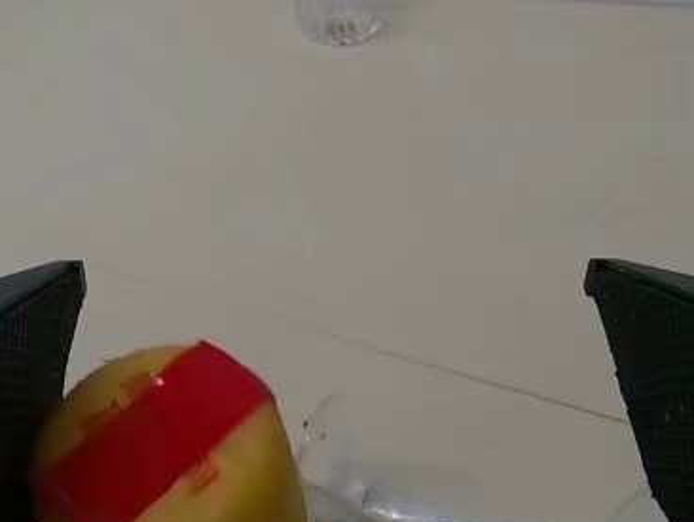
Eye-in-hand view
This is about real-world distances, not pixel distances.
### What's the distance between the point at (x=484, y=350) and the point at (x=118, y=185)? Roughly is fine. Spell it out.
twenty-four centimetres

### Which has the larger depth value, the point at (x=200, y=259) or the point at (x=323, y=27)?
the point at (x=323, y=27)

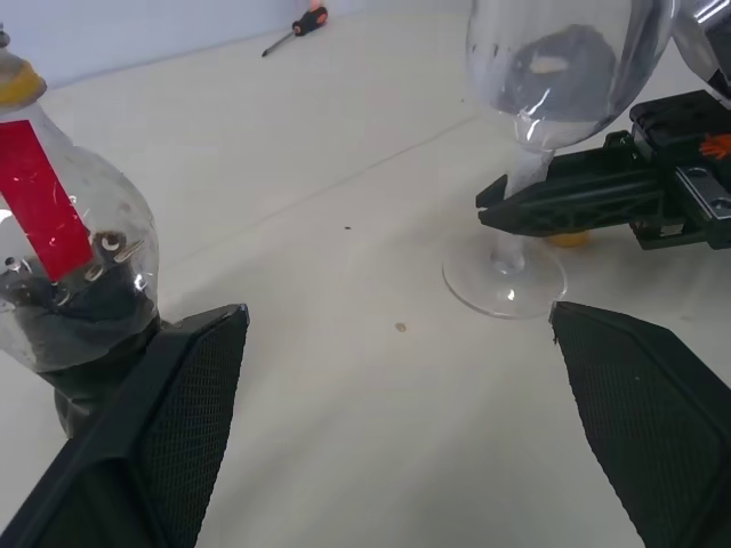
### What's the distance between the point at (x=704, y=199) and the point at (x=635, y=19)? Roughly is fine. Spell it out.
seven centimetres

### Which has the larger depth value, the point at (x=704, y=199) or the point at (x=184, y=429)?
the point at (x=704, y=199)

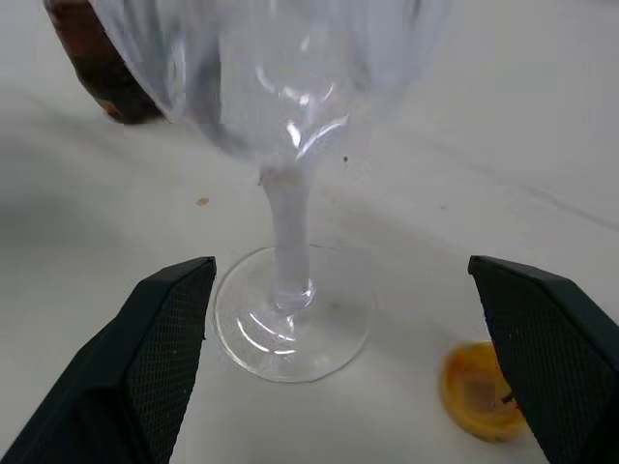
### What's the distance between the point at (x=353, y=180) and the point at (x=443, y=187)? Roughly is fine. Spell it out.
five centimetres

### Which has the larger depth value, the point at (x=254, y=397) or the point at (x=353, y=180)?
the point at (x=353, y=180)

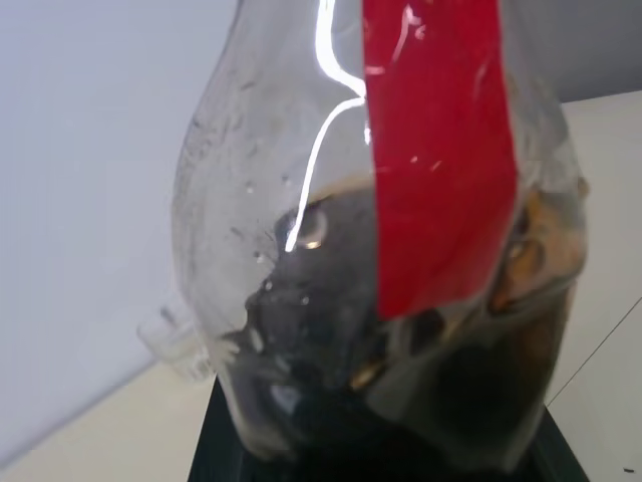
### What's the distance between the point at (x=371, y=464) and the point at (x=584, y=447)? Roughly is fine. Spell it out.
twenty-one centimetres

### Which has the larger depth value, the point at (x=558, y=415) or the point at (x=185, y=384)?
the point at (x=185, y=384)

